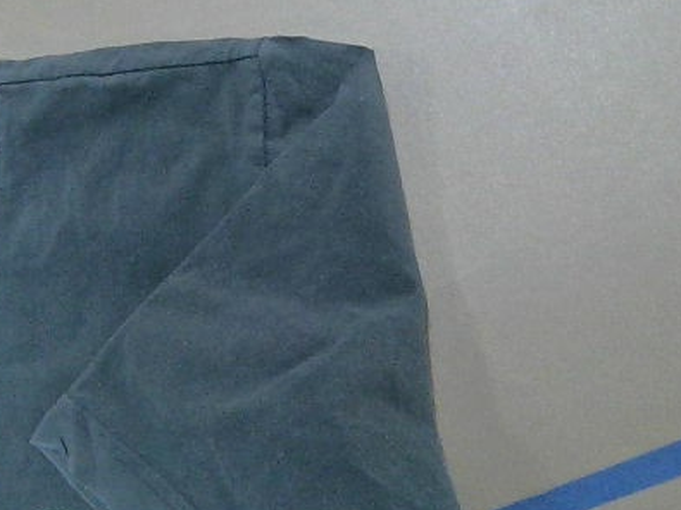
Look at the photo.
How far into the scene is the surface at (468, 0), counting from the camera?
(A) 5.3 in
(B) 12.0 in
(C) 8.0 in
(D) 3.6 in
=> B
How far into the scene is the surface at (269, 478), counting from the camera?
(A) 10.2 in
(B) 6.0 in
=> A
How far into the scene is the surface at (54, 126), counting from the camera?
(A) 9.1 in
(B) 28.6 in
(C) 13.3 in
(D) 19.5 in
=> C
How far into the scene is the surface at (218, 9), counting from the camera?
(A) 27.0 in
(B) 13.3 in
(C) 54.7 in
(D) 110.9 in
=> B
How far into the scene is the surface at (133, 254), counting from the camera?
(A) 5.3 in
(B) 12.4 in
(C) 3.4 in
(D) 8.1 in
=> B
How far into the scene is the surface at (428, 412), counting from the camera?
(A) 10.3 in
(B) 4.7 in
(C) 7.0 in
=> A
